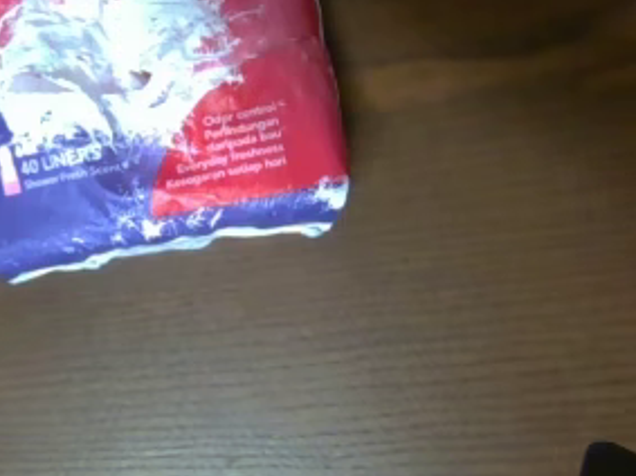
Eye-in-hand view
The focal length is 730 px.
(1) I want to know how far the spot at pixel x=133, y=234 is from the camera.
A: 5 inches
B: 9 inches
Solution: B
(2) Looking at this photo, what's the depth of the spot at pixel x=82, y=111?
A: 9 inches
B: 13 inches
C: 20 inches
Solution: A
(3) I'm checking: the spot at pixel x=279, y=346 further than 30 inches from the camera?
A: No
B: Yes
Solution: A
